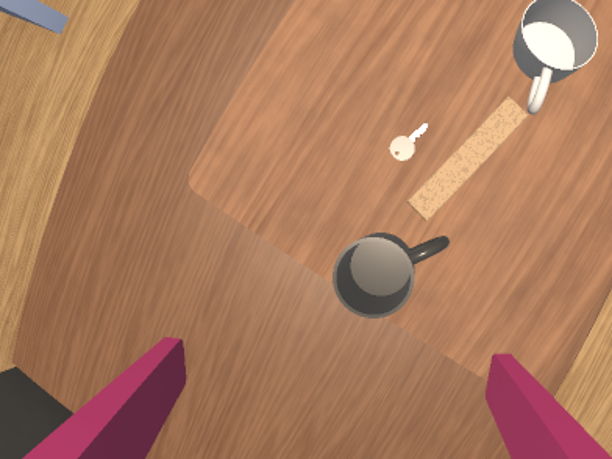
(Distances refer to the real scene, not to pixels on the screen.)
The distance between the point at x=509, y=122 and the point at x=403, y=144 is 118 mm.
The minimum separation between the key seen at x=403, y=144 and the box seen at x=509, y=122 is 30 mm.
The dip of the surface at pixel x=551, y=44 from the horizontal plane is 0°.
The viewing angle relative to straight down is 13°.
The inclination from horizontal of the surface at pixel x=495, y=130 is 0°.
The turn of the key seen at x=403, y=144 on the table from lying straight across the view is 43°.
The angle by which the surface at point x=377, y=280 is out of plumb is 90°.
